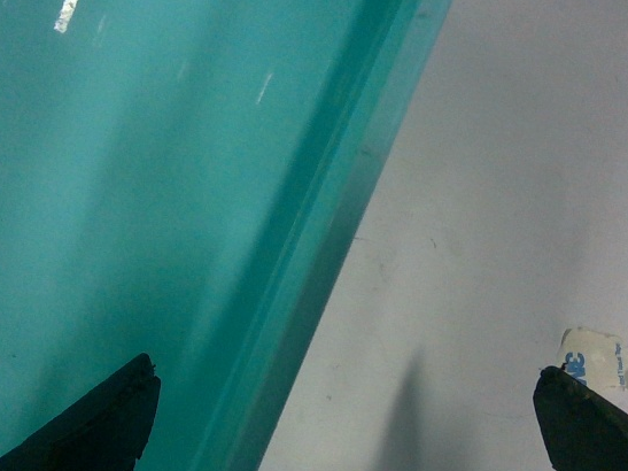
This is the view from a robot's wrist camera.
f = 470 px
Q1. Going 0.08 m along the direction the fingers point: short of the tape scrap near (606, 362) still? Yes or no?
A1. No

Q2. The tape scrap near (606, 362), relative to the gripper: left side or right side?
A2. Right

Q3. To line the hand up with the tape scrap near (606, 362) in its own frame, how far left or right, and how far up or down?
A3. Right 0.097 m and down 0.041 m

